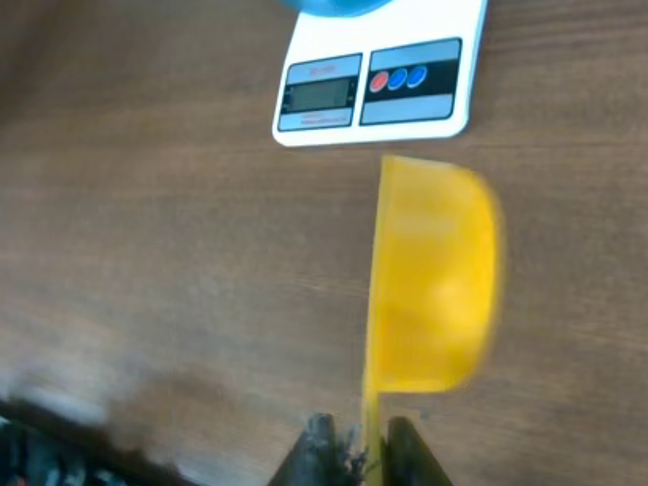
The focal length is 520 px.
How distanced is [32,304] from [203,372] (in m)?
0.257

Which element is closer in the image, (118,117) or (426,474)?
(426,474)

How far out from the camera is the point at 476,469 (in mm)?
255

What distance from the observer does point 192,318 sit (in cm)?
40.2

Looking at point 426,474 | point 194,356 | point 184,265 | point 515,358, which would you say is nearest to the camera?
point 426,474

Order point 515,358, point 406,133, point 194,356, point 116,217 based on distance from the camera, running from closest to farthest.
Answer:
point 515,358 → point 406,133 → point 194,356 → point 116,217

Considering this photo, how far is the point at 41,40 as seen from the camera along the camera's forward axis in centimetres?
74.7

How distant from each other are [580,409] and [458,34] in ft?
0.768

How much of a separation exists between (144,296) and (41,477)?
0.150 meters

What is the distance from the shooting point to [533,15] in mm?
323

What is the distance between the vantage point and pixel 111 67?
0.609 m

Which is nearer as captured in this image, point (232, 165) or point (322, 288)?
point (322, 288)

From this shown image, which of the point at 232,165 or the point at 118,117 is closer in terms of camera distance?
the point at 232,165

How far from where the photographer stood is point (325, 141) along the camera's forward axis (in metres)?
0.370

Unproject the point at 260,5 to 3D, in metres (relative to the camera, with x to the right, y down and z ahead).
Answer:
(-0.058, -0.222, 0.490)

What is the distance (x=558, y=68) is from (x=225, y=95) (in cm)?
28.8

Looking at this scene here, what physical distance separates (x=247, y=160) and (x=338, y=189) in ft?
0.326

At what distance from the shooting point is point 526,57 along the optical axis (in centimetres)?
31.6

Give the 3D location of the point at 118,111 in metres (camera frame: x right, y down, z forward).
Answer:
(-0.218, -0.140, 0.568)

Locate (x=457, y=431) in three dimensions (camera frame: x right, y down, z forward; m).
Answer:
(0.071, 0.100, 0.266)

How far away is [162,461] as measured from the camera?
37.3 cm

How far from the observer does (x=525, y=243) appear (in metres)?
0.279

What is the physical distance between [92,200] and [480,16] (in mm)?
407
